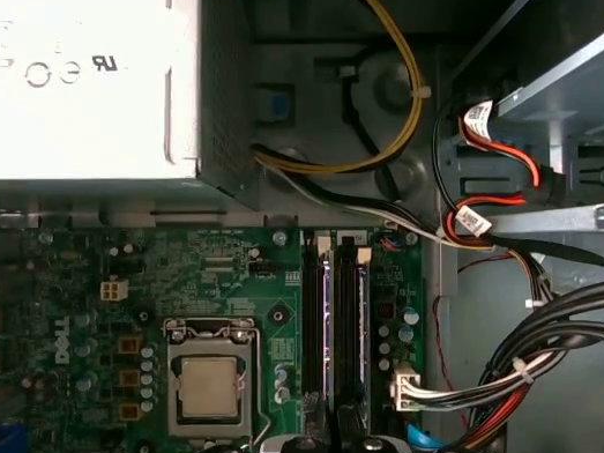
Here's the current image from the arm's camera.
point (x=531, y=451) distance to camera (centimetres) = 27
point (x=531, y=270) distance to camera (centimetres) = 22
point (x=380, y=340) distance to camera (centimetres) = 25
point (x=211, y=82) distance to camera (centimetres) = 13
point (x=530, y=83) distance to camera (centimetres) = 17
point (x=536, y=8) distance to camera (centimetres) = 17
